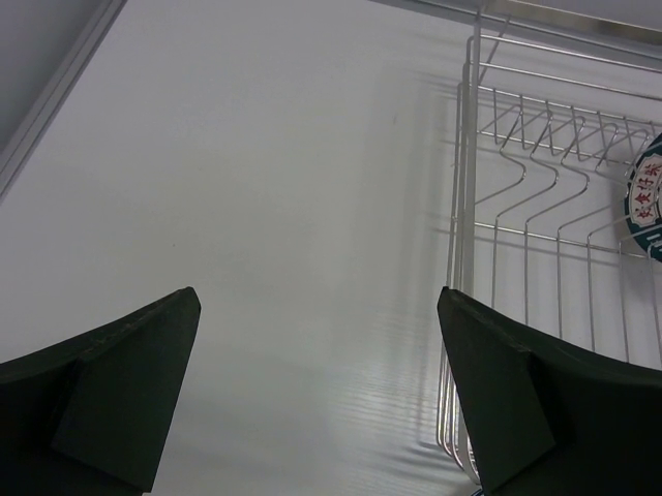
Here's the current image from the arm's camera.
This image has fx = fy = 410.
<question>Point x=101, y=148 is how far from the camera, in centimetres? No need to be exact.</question>
<answer>40 cm</answer>
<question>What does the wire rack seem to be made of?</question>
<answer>Metal</answer>
<question>What's the depth to the teal-rimmed plate @ x=647, y=202, in centimetres? No need to be exact.</question>
<answer>41 cm</answer>
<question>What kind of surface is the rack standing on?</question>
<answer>It stands on a smooth, plain, pale grey or white surface.</answer>
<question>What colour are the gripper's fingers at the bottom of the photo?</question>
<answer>Black</answer>
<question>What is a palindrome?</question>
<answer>A palindrome is a word or phrase that reads the same forwards and backwards, such as "level".</answer>
